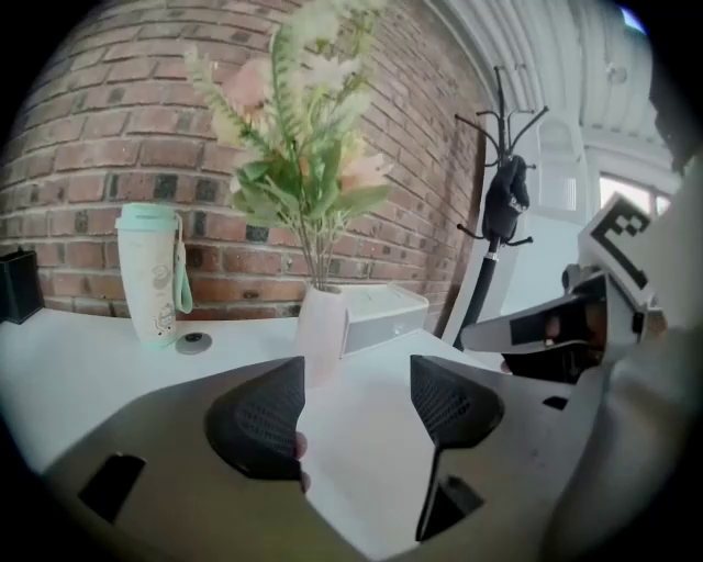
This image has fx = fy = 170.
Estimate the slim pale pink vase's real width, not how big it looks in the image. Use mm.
53
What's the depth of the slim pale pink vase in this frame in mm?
162
